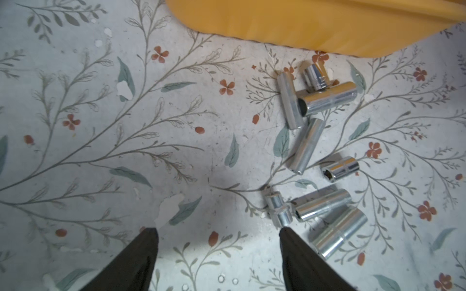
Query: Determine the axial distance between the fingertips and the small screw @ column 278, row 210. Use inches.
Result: 1.3
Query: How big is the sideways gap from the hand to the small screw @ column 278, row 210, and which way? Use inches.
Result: right by 1.7
